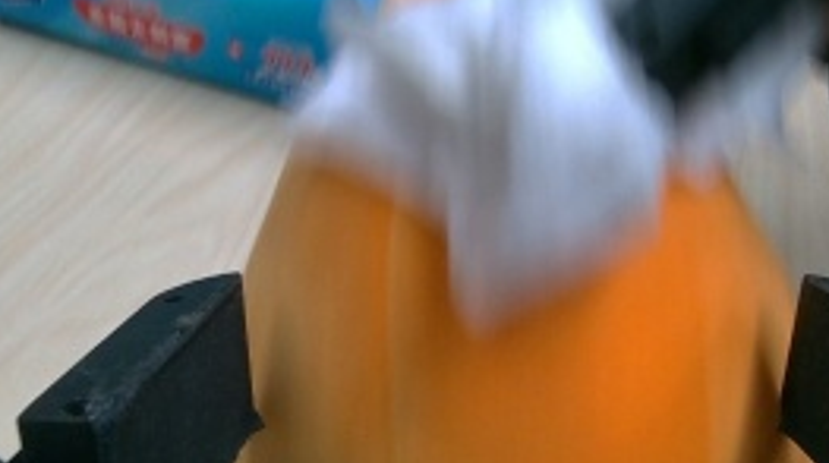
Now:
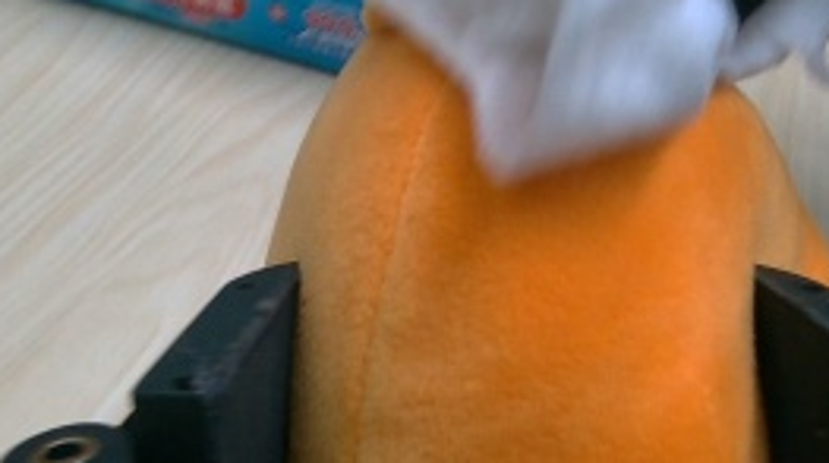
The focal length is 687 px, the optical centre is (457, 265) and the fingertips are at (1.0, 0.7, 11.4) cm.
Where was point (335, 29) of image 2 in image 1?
[292, 67]
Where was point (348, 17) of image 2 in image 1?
[304, 56]
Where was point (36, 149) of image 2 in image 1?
out of view
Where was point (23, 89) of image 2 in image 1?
out of view
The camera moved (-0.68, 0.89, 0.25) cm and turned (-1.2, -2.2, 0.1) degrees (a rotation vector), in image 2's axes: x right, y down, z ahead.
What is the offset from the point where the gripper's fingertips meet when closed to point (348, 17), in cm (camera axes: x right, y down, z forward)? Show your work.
Match in image 1: (304, 56)
Lens distortion: small
With the camera's turn undone = (304, 56) rotated by (1.2, 2.2, -0.1) degrees = (330, 42)
Shift in y = 42 - 17 = 25 px
Pixels from centre = 42 - 265 = -223 px
Depth = (focal length * move down - pixels from centre * move ahead) / shift = (687 * 0.89 - (-223) * 0.25) / 25 = (611.43 - (-55.75)) / 25 = 667.18 / 25 = 26.7 cm
Right of the camera = (x - centre x) * depth / focal length = (348 - 457) * 26.7 / 687 = -4.2 cm
Down from the camera = (y - centre y) * depth / focal length = (17 - 265) * 26.7 / 687 = -9.6 cm
Offset = (right, down, depth) - fingertips = (-4.2, -9.6, 26.7) - (1.0, 0.7, 11.4) = (-5.2, -10.3, 15.3) cm
Between the fingers? no
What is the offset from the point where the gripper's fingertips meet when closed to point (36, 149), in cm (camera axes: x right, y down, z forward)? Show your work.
Match in image 1: out of view, so can't triangulate
Estimated depth: about 24.4 cm
Right of the camera: about -15.1 cm
Down from the camera: about -4.2 cm
Offset = (right, down, depth) - fingertips = (-15.1, -4.2, 24.4) - (1.0, 0.7, 11.4) = (-16.1, -4.9, 13.0) cm
Between the fingers? no
